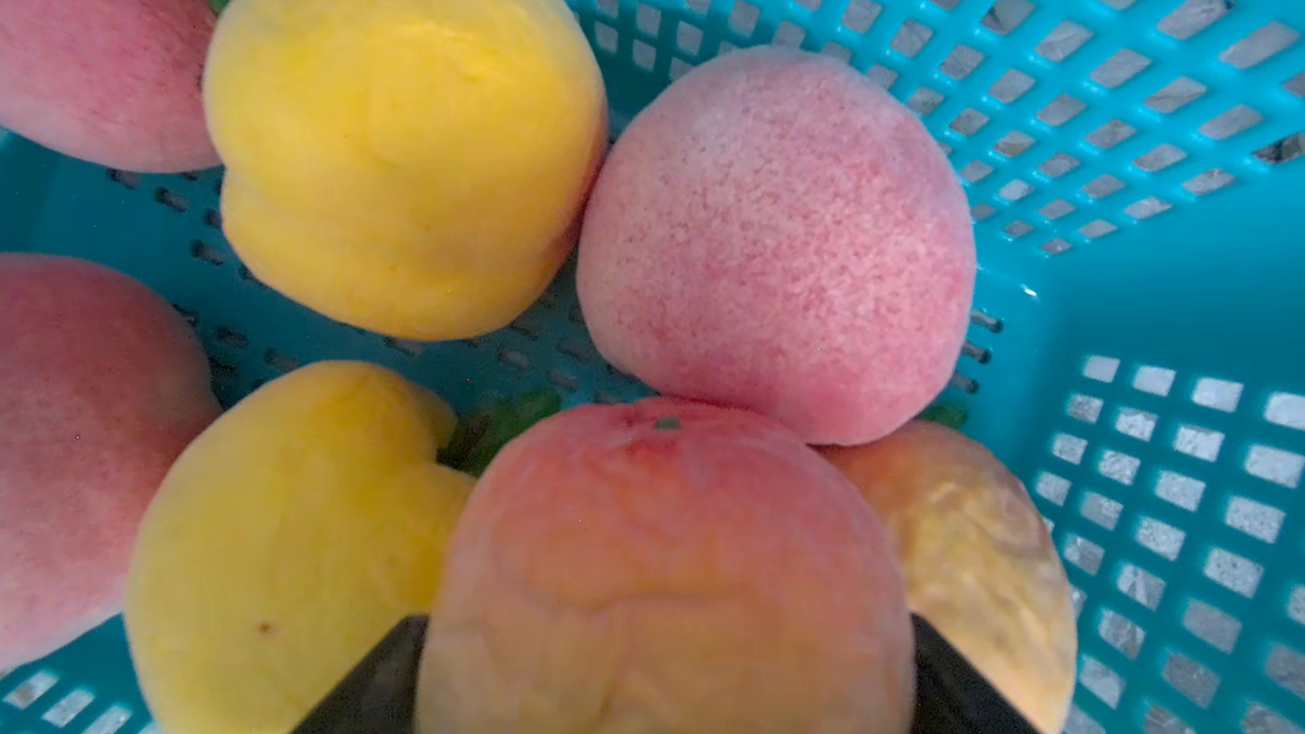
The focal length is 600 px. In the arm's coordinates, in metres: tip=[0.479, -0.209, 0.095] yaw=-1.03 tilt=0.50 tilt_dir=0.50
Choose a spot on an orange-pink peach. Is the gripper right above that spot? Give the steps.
Orange-pink peach: pixel (663, 640)
Going straight down, the gripper lands at: (666, 652)
Gap right in the picture ≈ -0.001 m
Gap up in the picture ≈ 0.016 m
Picture right, in the arm's axes = (cos(yaw), sin(yaw)) = (cos(-1.03), sin(-1.03)) = (0.515, -0.857)
Picture up, in the arm's axes = (-sin(yaw), cos(yaw)) = (0.857, 0.515)
Move = gap right × picture right + gap up × picture up = -0.001 × (0.515, -0.857) + 0.016 × (0.857, 0.515) = (0.013, 0.009) m
New position = tip + move = (0.479, -0.209) + (0.013, 0.009) = (0.492, -0.200) m
Length of the move = √(0.013² + 0.009²) = 0.016 m
Lined up (within 0.02 m)? 0.016 < 0.02, so yes
